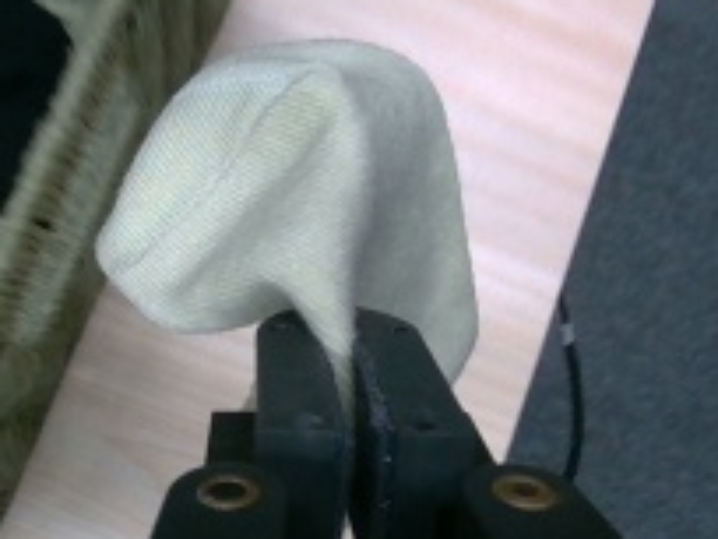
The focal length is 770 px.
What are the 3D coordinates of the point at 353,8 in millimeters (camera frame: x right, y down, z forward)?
(-3, -103, 315)

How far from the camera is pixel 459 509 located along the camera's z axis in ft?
0.242

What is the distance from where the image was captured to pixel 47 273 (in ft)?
0.640

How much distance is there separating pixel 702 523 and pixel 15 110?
0.975 metres

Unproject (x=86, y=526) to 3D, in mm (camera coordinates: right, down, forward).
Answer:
(-100, 95, 266)

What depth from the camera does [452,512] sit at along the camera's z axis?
0.078m

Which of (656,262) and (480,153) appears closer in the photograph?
(480,153)

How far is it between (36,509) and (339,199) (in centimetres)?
21.7

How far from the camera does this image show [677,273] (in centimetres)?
100.4

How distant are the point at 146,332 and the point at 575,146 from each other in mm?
186

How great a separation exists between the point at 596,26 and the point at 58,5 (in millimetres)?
215

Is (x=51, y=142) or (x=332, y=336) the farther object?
(x=51, y=142)

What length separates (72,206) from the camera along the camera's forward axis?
0.195 m

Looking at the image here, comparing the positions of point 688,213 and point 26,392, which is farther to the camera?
point 688,213

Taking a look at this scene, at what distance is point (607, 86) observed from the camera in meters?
0.330

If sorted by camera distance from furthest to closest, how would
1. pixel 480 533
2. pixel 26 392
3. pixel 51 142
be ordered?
pixel 26 392, pixel 51 142, pixel 480 533

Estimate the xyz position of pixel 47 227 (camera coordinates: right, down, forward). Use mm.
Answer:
(-77, -11, 182)

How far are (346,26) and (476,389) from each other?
0.152 m

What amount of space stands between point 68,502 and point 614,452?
0.832 meters

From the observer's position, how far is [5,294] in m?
0.169

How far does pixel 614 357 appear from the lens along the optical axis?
3.213 ft

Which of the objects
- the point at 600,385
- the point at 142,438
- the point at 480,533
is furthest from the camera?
the point at 600,385

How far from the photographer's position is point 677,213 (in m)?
1.014
